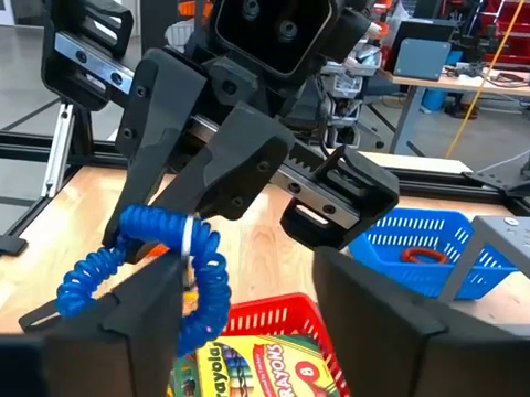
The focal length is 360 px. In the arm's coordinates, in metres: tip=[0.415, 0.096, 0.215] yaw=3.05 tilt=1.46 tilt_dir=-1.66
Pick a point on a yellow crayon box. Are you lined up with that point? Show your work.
Yellow crayon box: pixel (244, 364)
Spot straight below the gripper: below the picture
Error right in the picture ~ 0.018 m
Error up in the picture ~ 0.088 m
Picture right, in the arm's axes = (cos(yaw), sin(yaw)) = (cos(3.05), sin(3.05)) = (-0.996, 0.091)
Picture up, in the arm's axes = (-sin(yaw), cos(yaw)) = (-0.091, -0.996)
Move = error right * picture right + error up * picture up = 0.018 * (-0.996, 0.091) + 0.088 * (-0.091, -0.996) = (-0.026, -0.086) m
Target = tip + move = (0.415, 0.096) + (-0.026, -0.086) = (0.389, 0.010) m
Distance to move = sqrt((-0.026)**2 + (-0.086)**2) = 0.090 m
Lined up (within 0.02 m)? 0.090 >= 0.02, so no
